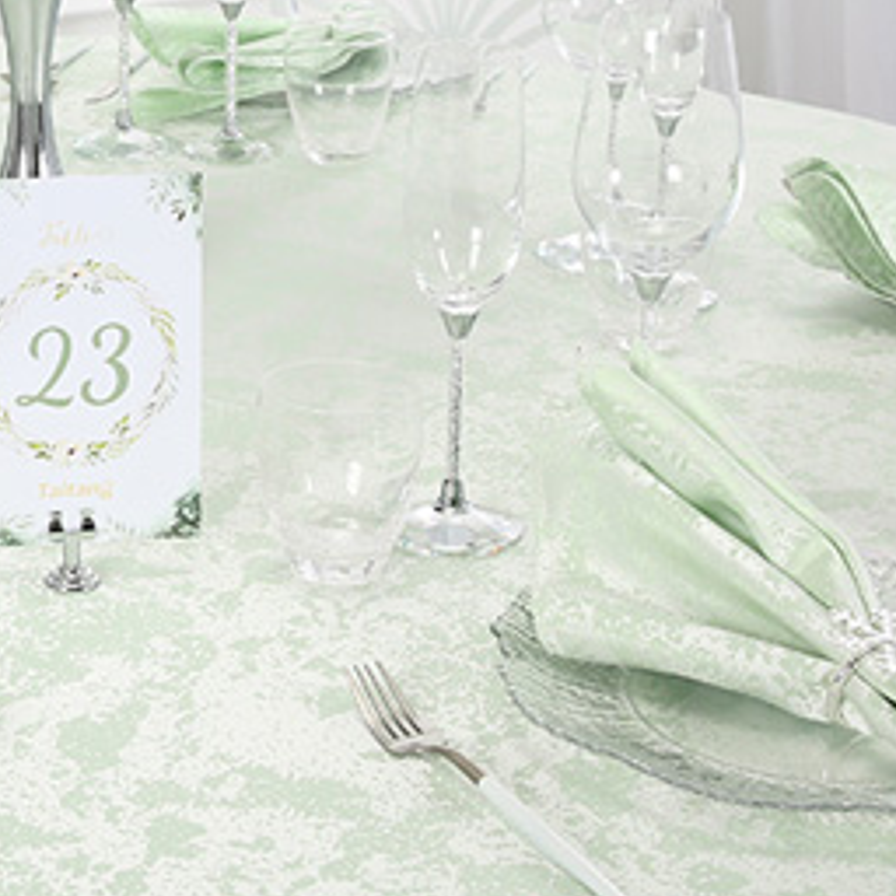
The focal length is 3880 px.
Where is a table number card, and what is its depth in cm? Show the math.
Pixel: (75, 355)
Edge pixels: (71, 526), (78, 180)
Size in the image = √((78 − 71)² + (526 − 180)²) = 346 px
Actual size ≈ 15.8 cm
Distance from the camera = focal length × actual size / size in the image = 3880 × 15.8 / 346 = 177.2 cm
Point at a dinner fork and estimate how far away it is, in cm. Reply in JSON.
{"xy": [491, 789], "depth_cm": 162.5}
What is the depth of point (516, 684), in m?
1.710
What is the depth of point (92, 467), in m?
1.782
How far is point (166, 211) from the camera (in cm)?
176.4
